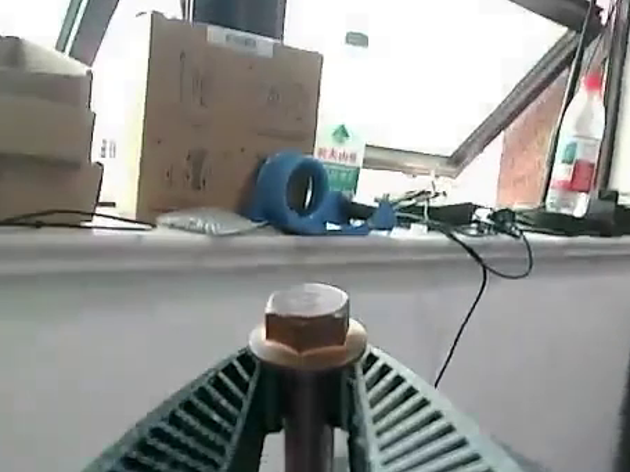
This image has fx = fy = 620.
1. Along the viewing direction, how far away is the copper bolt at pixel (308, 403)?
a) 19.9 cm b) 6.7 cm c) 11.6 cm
c
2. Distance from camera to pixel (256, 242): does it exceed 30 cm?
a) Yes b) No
a
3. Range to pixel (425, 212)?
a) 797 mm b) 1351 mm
a
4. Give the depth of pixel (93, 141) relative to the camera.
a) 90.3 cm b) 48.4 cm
b
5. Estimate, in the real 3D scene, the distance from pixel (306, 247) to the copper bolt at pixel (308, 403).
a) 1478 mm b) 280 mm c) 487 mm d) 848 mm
c
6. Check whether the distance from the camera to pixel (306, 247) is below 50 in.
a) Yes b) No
a
